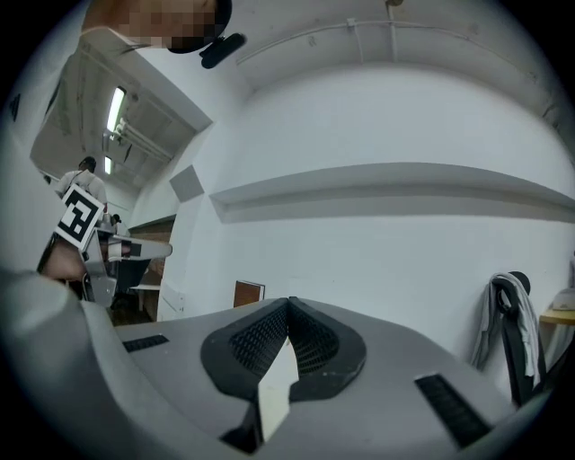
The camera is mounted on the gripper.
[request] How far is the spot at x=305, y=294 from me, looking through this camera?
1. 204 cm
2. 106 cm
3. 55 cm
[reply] 3. 55 cm
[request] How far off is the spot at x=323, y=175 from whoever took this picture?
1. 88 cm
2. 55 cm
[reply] 2. 55 cm
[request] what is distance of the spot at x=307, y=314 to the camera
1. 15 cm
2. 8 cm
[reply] 2. 8 cm
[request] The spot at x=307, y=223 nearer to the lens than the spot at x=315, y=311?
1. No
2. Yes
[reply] 1. No
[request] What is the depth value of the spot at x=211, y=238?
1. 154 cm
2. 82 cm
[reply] 2. 82 cm
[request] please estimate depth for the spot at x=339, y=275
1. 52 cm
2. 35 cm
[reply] 1. 52 cm
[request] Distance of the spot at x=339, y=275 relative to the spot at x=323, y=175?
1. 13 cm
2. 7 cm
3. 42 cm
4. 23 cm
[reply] 3. 42 cm
